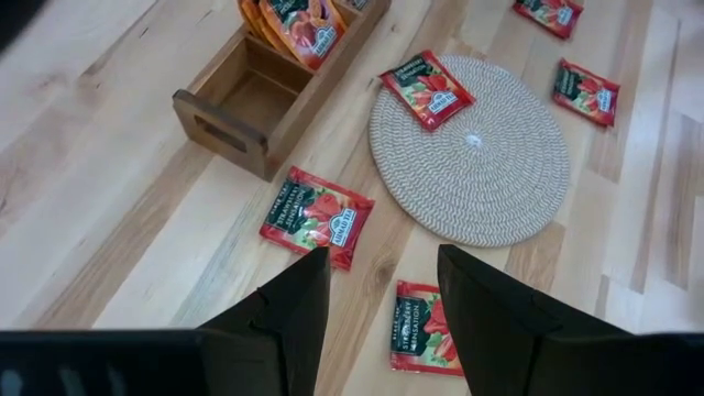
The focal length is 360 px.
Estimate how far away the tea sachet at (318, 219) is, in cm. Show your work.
Real size ≈ 7.1 cm
Edges: (275, 201), (357, 235)
Size in the image = √((357 - 275)² + (235 - 201)²) = 89 px
Depth = focal length × real size / size in the image = 360 × 7.1 / 89 = 28.7 cm
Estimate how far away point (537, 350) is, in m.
0.058
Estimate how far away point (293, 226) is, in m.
0.281
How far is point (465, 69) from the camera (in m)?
0.361
